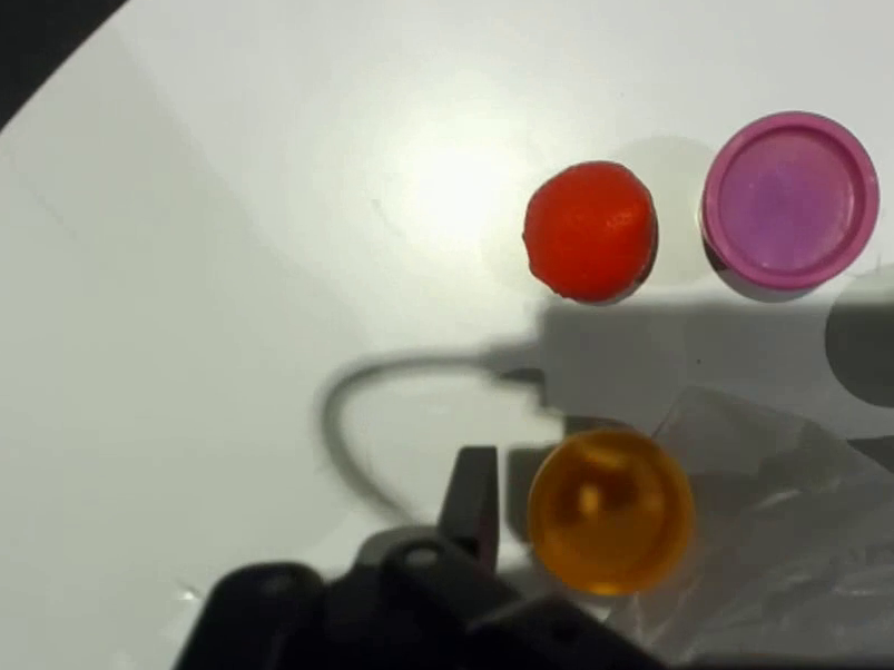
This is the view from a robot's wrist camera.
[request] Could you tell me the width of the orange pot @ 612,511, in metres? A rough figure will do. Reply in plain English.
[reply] The real width of the orange pot @ 612,511 is roughly 0.05 m.
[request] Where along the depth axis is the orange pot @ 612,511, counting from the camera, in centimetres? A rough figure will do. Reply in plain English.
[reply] Measured from the camera, the orange pot @ 612,511 is 25 cm away.
